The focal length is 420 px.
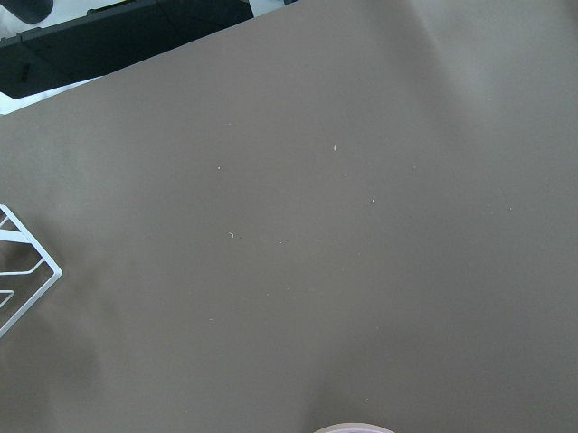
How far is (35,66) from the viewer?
58.2 cm

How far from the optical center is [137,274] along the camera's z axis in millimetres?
523

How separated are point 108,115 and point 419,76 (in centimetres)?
40.1

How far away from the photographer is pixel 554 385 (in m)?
0.451

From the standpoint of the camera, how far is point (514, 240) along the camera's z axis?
1.561 ft

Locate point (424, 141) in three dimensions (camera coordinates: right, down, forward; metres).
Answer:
(0.162, -0.090, 0.503)

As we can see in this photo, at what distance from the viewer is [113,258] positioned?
529 mm

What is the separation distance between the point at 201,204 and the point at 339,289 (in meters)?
0.199

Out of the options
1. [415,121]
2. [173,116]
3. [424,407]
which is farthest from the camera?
[173,116]

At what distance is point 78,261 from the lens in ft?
1.754

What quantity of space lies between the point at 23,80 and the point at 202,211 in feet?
1.132

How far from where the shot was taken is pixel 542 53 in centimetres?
50.0

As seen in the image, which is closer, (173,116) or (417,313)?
(417,313)

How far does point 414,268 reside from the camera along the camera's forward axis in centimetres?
48.5

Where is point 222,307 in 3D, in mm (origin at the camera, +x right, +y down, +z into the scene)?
(-79, 110, 504)

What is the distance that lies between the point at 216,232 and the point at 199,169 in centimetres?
8.4

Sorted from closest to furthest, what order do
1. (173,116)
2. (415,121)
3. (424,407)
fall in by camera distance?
(424,407)
(415,121)
(173,116)

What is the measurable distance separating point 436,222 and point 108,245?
0.402 meters

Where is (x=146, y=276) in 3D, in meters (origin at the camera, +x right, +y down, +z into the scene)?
(-0.177, 0.074, 0.521)

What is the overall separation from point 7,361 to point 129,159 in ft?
0.978

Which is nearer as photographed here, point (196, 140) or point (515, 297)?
point (515, 297)

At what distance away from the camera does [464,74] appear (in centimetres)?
50.8
